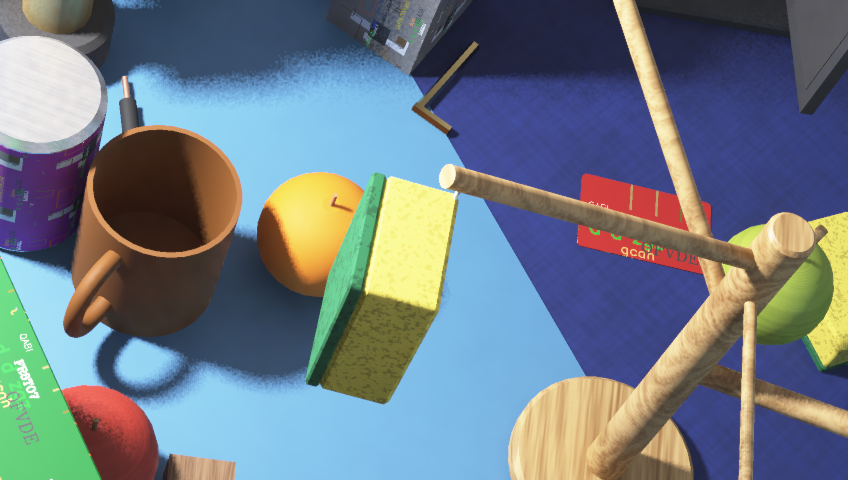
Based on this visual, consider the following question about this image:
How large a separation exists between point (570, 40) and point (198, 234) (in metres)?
0.302

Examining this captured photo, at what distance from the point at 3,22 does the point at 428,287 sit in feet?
1.460

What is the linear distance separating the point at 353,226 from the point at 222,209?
264 millimetres

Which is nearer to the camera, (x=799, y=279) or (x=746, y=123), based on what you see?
(x=799, y=279)

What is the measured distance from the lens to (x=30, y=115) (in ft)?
3.137

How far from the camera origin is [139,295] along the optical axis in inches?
39.07

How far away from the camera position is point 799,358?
44.80 inches

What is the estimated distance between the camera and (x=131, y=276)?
3.208 ft

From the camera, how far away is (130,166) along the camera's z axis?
1.020 metres

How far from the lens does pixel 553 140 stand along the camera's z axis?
117.5 cm

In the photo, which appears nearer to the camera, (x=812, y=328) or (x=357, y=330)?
(x=357, y=330)

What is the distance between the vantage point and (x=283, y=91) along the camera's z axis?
1140 mm

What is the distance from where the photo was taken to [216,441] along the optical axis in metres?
1.011

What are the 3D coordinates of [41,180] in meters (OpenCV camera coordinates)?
(-0.200, -0.031, 0.974)

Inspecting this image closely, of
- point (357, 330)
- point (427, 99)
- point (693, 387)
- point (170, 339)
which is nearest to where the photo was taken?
point (357, 330)

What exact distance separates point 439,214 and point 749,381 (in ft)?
0.606

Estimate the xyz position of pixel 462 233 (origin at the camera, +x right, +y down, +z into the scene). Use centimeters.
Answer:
(2.3, -0.4, 112.1)
